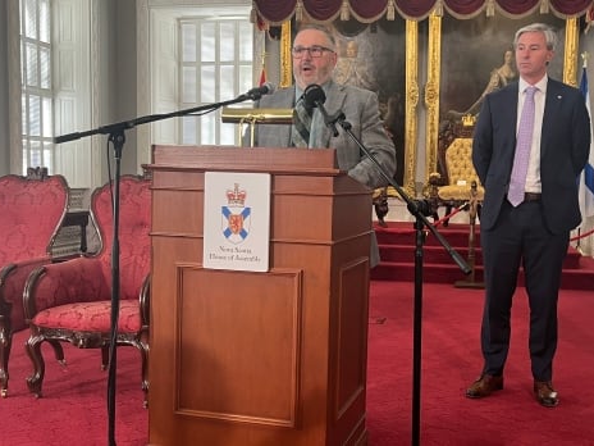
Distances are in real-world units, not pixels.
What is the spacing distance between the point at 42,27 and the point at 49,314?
21.4 ft

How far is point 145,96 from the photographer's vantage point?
9.58 metres

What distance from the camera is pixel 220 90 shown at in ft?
32.7

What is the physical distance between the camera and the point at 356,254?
226 cm

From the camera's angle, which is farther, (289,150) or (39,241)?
(39,241)

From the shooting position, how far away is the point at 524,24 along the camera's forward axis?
29.3ft

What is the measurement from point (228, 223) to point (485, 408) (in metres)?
1.67

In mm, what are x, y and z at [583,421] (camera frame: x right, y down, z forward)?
(1167, 807, 2975)

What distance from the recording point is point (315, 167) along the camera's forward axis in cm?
197

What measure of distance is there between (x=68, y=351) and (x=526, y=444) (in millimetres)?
2571

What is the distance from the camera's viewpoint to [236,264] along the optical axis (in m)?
2.03

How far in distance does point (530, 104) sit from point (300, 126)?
4.19 ft

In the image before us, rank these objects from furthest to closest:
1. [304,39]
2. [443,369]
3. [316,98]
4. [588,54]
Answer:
[588,54], [443,369], [304,39], [316,98]

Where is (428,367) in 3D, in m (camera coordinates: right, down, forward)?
(0.69, 0.76, 3.87)

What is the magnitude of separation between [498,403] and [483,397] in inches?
3.4

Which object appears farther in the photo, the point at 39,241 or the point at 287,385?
the point at 39,241

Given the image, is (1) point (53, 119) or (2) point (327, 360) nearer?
(2) point (327, 360)

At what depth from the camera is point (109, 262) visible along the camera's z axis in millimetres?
3616

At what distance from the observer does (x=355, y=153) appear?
257 cm

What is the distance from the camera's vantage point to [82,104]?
9.13m

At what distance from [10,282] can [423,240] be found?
220cm

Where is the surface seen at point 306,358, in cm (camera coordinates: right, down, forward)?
(3, 37, 202)

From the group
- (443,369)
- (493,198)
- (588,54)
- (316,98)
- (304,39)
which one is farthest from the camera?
(588,54)
